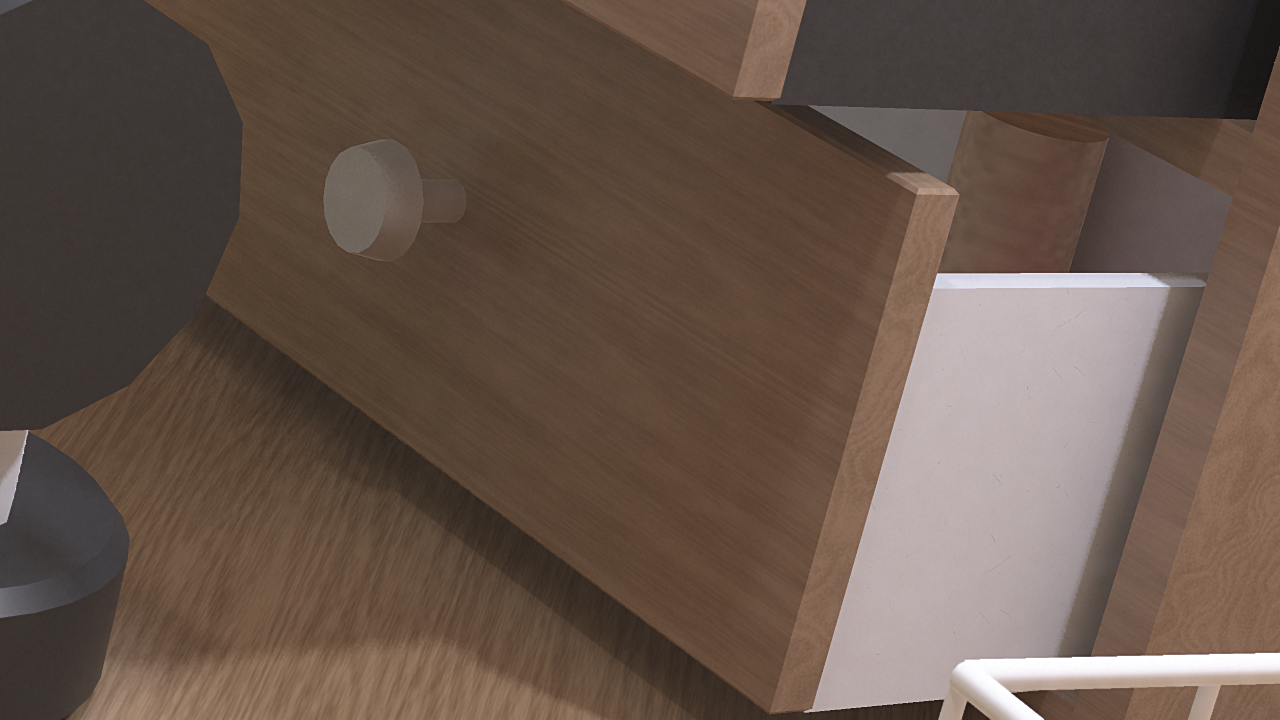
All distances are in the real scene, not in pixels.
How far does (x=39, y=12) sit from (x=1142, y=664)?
23.8 cm

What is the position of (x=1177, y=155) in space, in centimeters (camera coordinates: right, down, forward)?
(11.6, -4.4, 88.1)

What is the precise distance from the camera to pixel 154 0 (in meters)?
1.032

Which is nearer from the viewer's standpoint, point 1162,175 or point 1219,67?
point 1219,67

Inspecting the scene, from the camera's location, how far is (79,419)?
3.153 ft

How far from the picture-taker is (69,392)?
772 mm

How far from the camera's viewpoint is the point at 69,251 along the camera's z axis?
0.758 m

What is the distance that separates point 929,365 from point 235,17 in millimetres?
240

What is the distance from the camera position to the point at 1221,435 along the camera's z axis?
0.875 metres

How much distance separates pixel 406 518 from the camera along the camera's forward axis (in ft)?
3.128

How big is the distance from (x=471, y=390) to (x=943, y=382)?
0.131 metres

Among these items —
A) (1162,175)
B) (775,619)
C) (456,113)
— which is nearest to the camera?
(775,619)

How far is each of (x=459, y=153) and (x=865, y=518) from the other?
147 millimetres

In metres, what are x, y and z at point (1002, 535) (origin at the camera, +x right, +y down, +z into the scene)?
(0.078, 0.038, 0.882)

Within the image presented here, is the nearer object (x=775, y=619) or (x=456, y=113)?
(x=775, y=619)

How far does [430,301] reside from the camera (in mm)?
945

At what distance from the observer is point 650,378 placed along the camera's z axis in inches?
34.82

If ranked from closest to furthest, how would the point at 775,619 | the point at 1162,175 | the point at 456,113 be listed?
the point at 775,619, the point at 456,113, the point at 1162,175

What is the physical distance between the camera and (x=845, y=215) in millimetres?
836

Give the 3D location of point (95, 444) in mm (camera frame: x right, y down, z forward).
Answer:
(-126, 20, 949)

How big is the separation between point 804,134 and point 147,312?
150 mm

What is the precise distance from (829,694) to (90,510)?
164 mm
